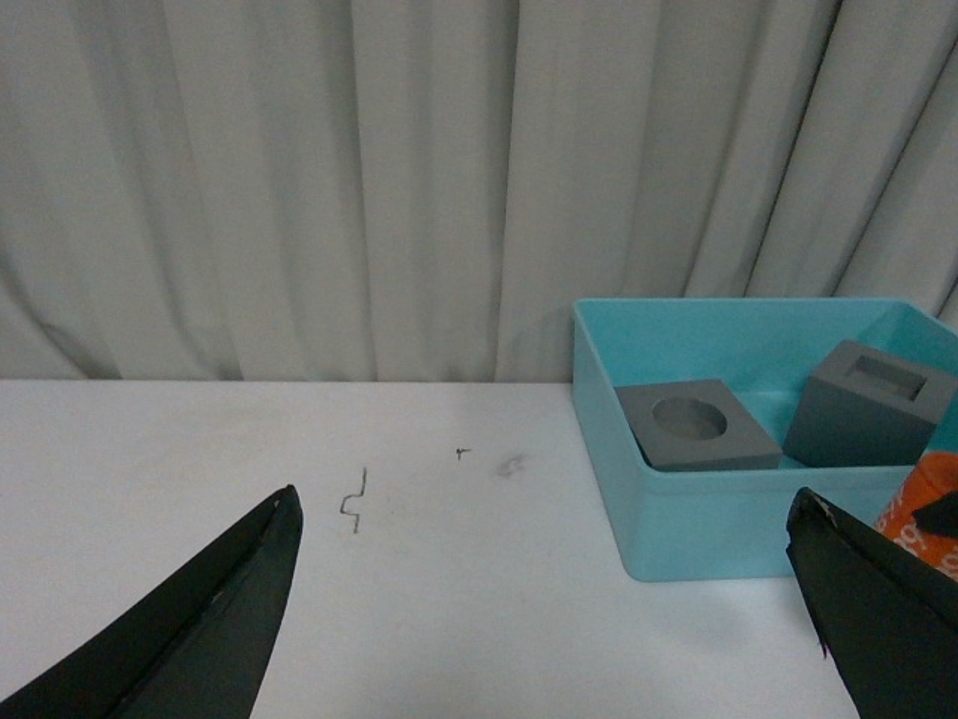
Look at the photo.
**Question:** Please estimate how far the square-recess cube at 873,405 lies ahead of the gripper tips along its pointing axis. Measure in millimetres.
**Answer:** 287 millimetres from the fingertips.

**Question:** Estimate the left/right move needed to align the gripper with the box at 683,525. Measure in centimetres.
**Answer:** Close to 11.6 centimetres right.

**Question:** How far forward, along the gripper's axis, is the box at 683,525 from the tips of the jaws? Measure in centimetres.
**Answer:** 18.9 centimetres.

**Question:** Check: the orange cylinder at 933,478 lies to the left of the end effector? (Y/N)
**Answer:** N

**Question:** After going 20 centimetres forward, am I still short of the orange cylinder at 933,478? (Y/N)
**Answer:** N

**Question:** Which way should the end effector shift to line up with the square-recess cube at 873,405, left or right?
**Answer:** Easy: right.

